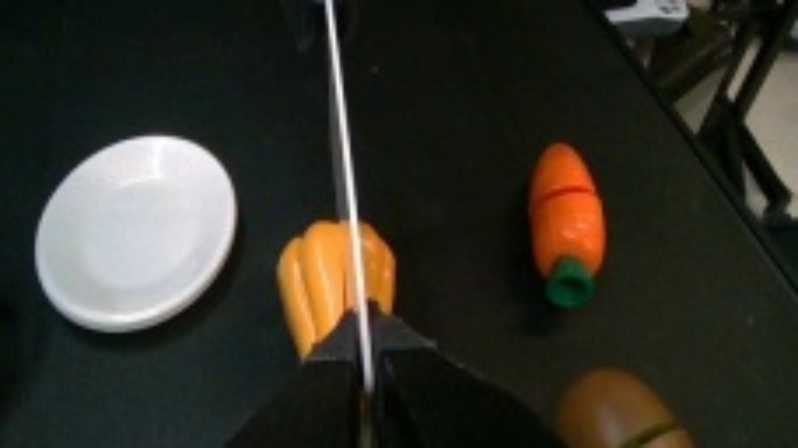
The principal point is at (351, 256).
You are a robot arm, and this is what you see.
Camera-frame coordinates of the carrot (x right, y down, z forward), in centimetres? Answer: 11.4, -1.6, 28.8
